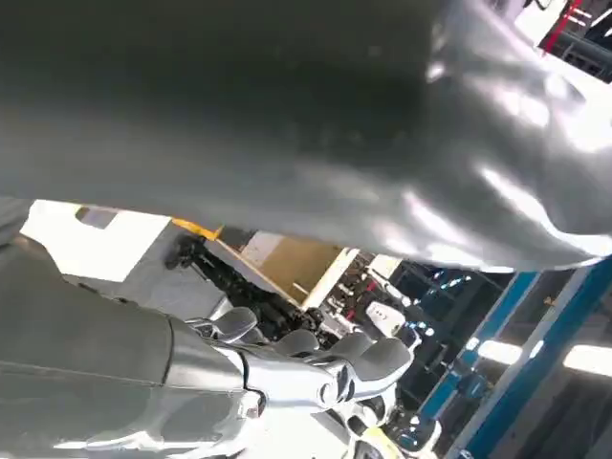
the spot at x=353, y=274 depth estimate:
4.539 metres
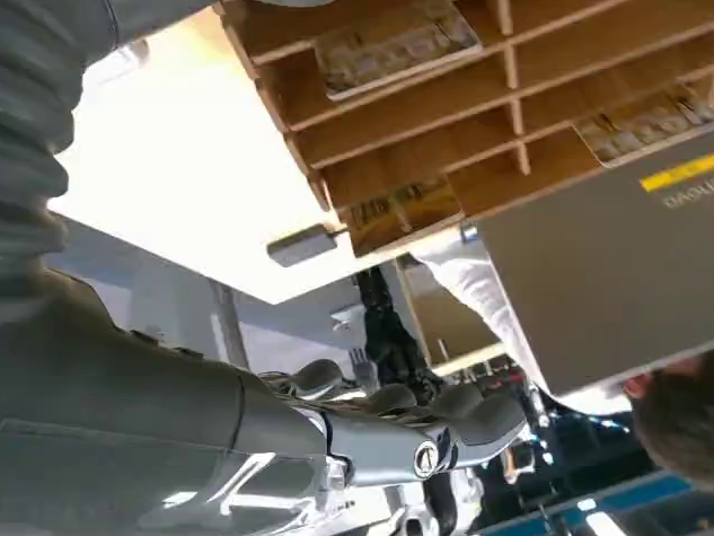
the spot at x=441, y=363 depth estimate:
2.547 metres
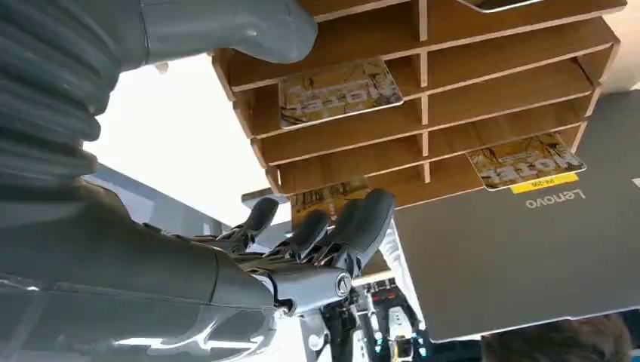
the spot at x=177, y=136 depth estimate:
0.338 metres
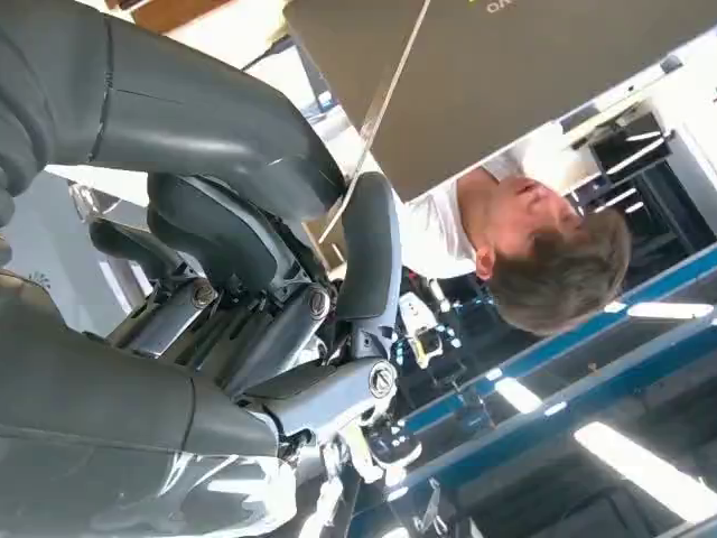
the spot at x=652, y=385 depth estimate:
3.834 metres
